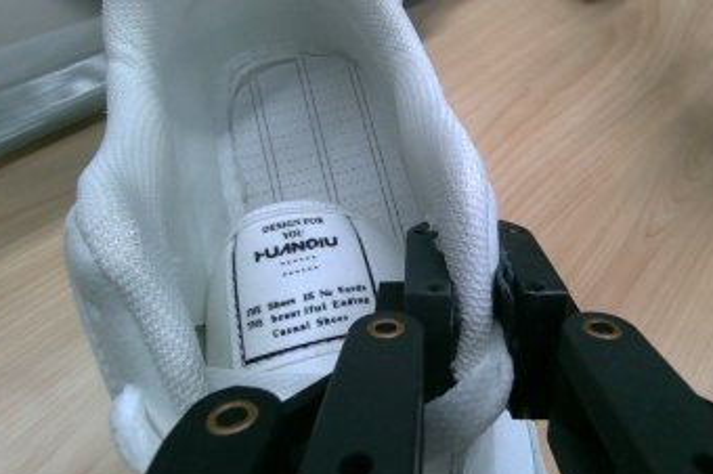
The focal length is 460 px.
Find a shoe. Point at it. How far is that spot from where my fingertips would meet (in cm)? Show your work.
Where the fingertips would meet: at (460, 277), depth ≈ 11.2 cm
Shoe: at (288, 149), depth ≈ 17.3 cm
Ahead = object depth - fingertip depth = 17.3 - 11.2 = 6.1 cm
Right of the fingertips ≈ -6.0 cm
Down from the fingertips ≈ -4.5 cm
Straight-line distance = √(ahead² + right² + down²) = √(6.1² + (-6.0)² + (-4.5)²) = 9.7 cm
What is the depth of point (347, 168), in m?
0.174
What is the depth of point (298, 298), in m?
0.121
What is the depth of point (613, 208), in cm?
30.0
